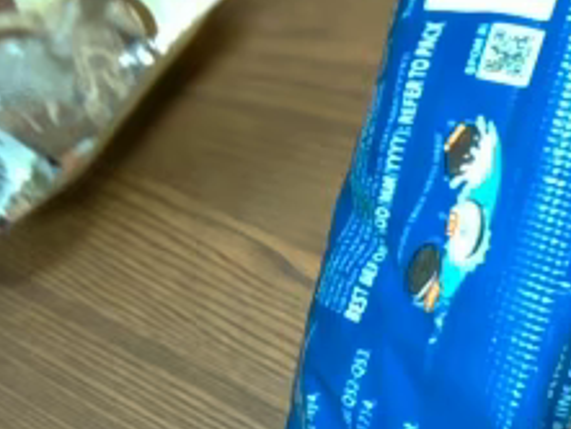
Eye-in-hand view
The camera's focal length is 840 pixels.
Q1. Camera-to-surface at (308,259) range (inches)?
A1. 16.4 inches

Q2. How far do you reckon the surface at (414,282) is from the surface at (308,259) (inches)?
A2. 13.0 inches

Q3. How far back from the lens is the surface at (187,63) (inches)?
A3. 19.3 inches

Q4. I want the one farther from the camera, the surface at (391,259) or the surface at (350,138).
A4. the surface at (350,138)

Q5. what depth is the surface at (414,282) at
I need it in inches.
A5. 3.4 inches

